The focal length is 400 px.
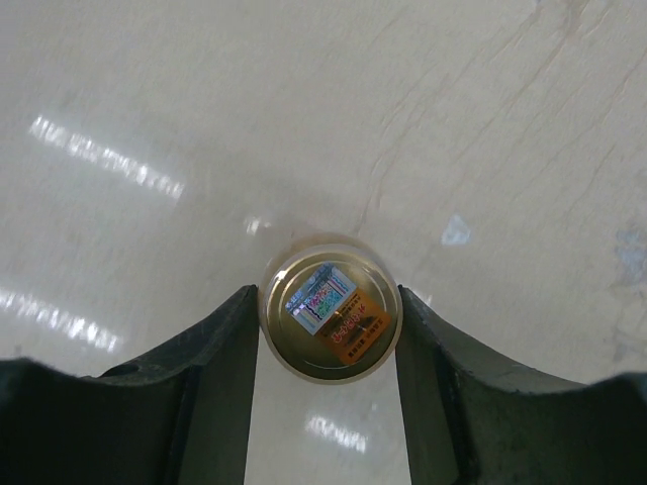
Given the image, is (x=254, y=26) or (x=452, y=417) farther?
(x=254, y=26)

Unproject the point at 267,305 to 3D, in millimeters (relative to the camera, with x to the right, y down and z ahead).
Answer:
(-20, 17, 122)

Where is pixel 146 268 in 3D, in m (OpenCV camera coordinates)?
(-0.094, 0.010, 0.201)

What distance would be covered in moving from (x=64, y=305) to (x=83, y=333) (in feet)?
0.056

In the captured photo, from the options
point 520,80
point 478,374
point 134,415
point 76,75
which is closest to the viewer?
point 134,415

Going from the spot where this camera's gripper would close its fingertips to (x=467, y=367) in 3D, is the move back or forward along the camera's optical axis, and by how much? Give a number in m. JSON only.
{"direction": "back", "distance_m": 0.073}

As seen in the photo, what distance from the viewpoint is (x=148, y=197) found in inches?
7.88

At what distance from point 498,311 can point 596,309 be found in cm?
6.1

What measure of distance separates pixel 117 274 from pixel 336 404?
0.132 metres

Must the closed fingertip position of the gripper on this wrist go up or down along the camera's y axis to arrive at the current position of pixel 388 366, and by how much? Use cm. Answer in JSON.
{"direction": "down", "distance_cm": 4.6}

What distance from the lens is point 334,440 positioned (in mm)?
214

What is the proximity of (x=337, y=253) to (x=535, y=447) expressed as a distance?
0.298 ft

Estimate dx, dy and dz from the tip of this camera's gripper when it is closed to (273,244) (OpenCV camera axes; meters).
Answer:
(-0.029, -0.020, 0.058)

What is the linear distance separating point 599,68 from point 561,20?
0.115ft

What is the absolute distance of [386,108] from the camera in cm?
21.2

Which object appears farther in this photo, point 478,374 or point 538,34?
point 538,34

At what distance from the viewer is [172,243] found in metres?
0.202

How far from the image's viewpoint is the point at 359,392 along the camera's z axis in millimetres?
215

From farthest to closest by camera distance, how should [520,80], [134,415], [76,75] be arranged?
[520,80] > [76,75] > [134,415]

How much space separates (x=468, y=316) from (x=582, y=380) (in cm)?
8.1

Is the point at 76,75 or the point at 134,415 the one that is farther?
the point at 76,75

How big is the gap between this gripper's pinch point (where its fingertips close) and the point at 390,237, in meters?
0.077

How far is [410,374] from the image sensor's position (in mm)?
96

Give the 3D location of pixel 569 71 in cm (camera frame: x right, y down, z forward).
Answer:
(13.6, -10.1, 22.4)

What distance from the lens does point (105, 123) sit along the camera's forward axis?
197 millimetres

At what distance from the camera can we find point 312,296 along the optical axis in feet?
0.420

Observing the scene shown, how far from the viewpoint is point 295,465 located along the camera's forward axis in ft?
0.697
